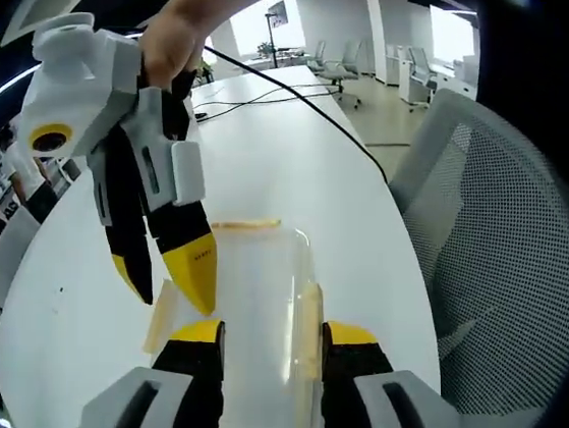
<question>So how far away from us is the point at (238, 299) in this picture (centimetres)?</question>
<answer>About 20.6 centimetres from the camera.</answer>
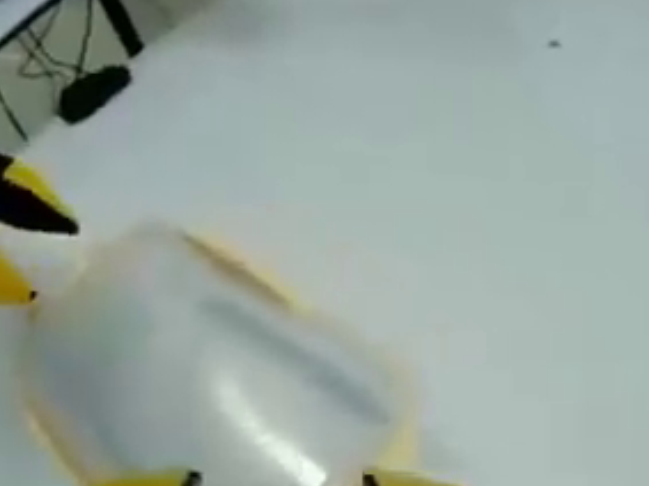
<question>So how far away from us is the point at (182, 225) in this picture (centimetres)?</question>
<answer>About 32.9 centimetres from the camera.</answer>
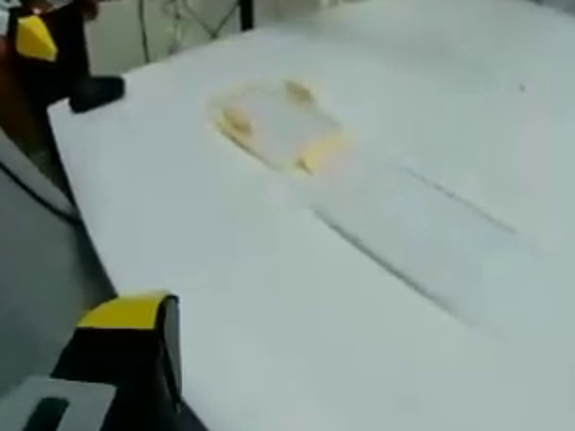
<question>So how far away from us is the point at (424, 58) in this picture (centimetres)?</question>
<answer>About 60.6 centimetres from the camera.</answer>
